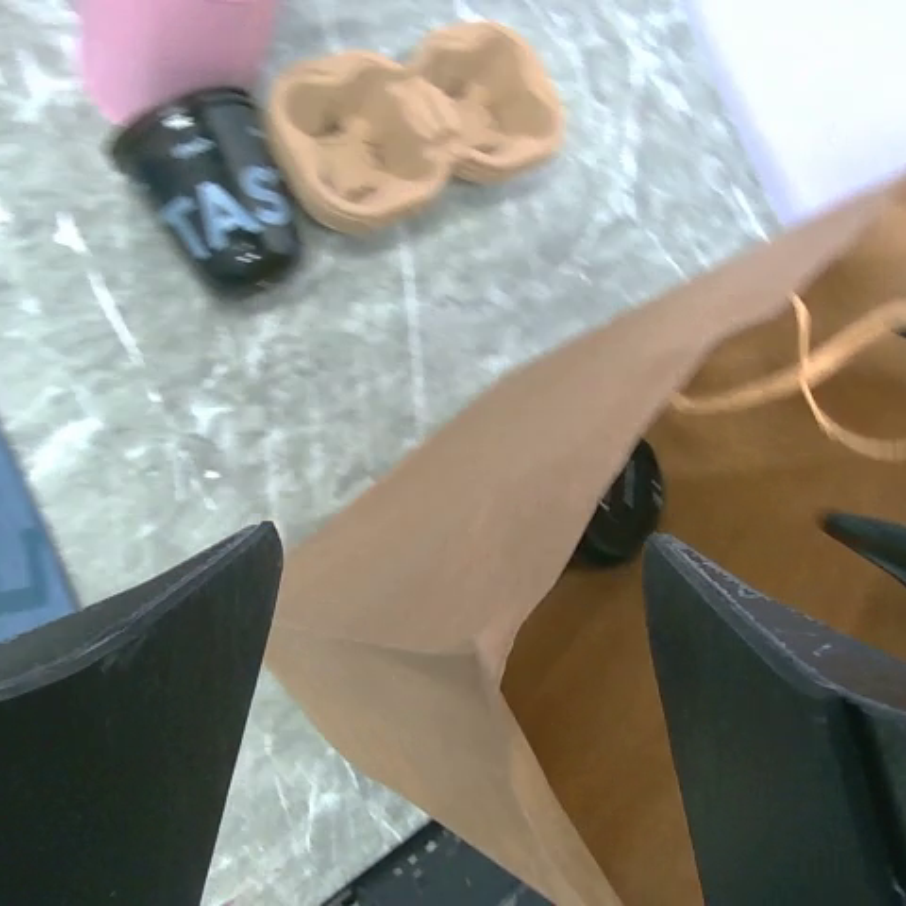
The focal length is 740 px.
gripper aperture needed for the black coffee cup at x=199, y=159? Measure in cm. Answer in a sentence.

From the image, the width of the black coffee cup at x=199, y=159 is estimated at 7.0 cm.

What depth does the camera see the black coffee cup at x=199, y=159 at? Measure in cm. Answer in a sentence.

In camera coordinates, the black coffee cup at x=199, y=159 has a depth of 39.5 cm.

